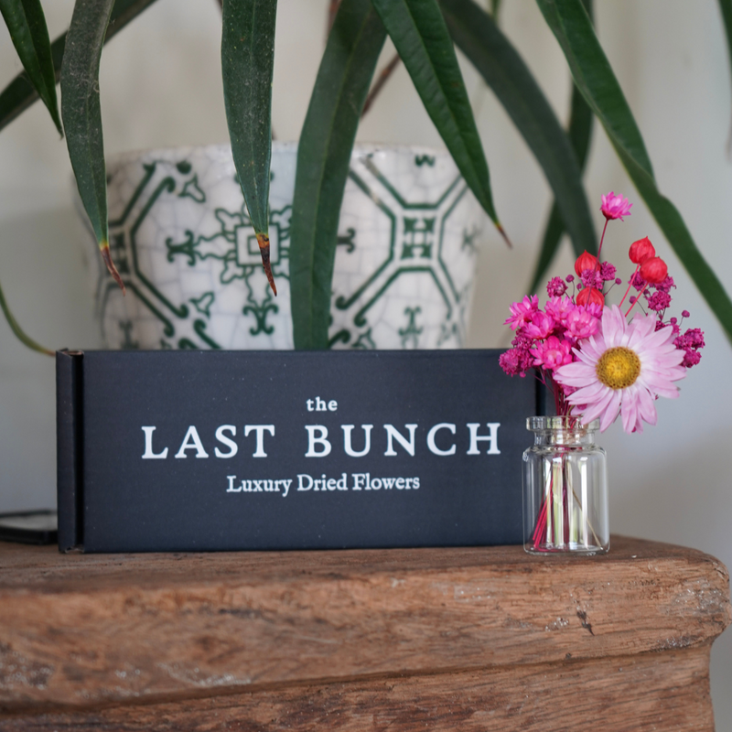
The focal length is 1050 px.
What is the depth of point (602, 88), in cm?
40.1
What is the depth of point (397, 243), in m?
0.453
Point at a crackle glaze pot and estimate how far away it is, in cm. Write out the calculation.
Pixel: (225, 269)
Edges: (93, 258), (475, 250)
Apparent span = √((475 − 93)² + (258 − 250)²) = 382 px
Physical span ≈ 16.5 cm
Depth = focal length × physical span / apparent span = 1050 × 16.5 / 382 = 45.4 cm
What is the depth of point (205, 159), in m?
0.443
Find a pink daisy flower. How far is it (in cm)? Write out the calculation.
Pixel: (623, 371)
Edges: (575, 411), (672, 328)
Apparent span = √((672 − 575)² + (411 − 328)²) = 128 px
Physical span ≈ 4.6 cm
Depth = focal length × physical span / apparent span = 1050 × 4.6 / 128 = 37.7 cm
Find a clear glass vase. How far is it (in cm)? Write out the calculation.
Pixel: (564, 489)
Edges: (560, 417), (569, 551)
Apparent span = √((569 − 560)² + (551 − 417)²) = 134 px
Physical span ≈ 5.1 cm
Depth = focal length × physical span / apparent span = 1050 × 5.1 / 134 = 40.0 cm
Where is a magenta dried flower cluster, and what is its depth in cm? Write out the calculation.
Pixel: (606, 336)
Edges: (586, 424), (631, 204)
Apparent span = √((631 − 586)² + (424 − 204)²) = 225 px
Physical span ≈ 8.1 cm
Depth = focal length × physical span / apparent span = 1050 × 8.1 / 225 = 37.8 cm
